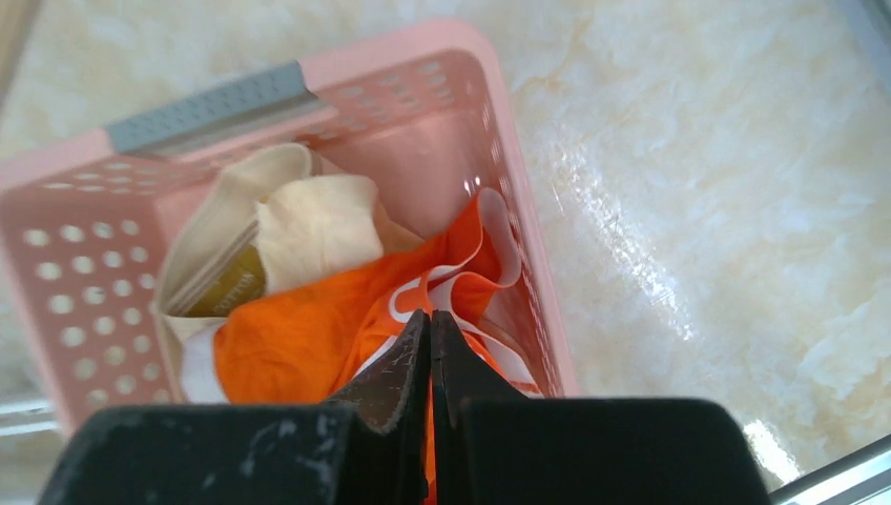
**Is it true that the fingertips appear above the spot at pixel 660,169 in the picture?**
No.

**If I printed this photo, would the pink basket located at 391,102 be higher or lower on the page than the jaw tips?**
The pink basket located at 391,102 is higher in the photo.

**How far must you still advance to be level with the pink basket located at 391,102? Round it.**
9 cm ahead.

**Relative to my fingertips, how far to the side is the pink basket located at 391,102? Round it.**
2 cm left, approximately.

